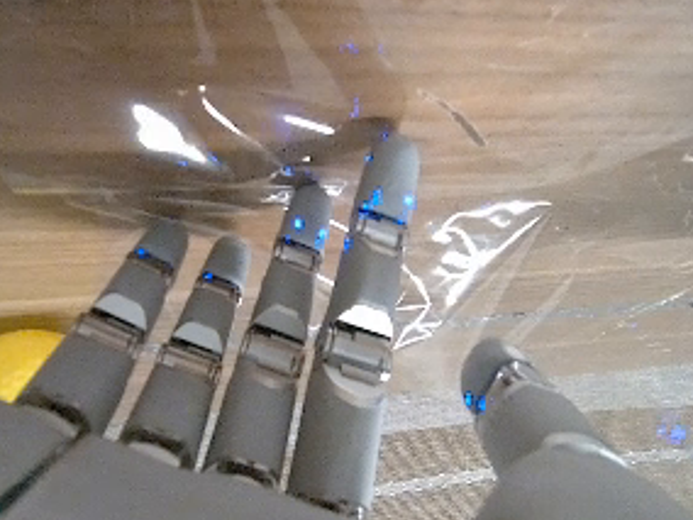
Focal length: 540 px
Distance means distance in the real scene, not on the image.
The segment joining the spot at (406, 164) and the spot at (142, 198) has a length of 7.2 cm.
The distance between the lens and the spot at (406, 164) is 13.8 cm.
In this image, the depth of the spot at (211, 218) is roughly 16.2 cm.
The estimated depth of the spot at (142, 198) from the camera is 14.8 cm.
